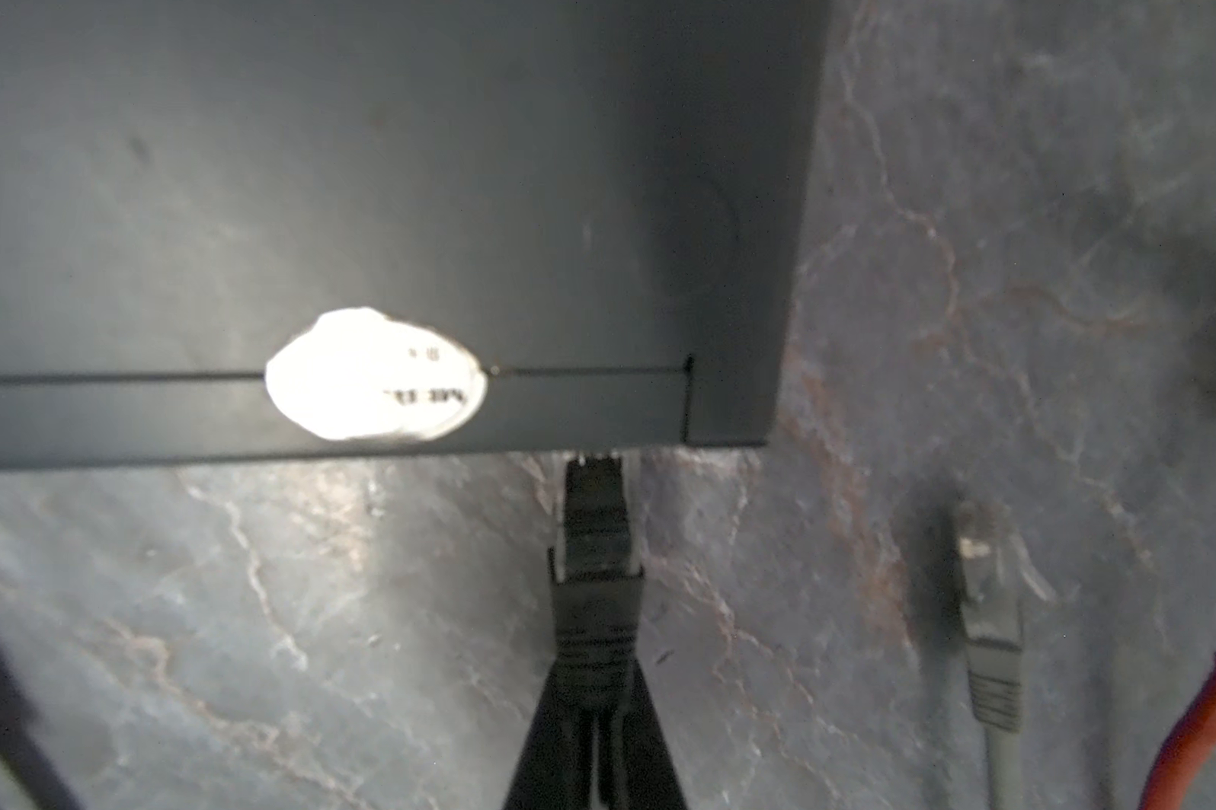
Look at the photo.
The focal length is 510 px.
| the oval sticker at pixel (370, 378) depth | 52 mm |
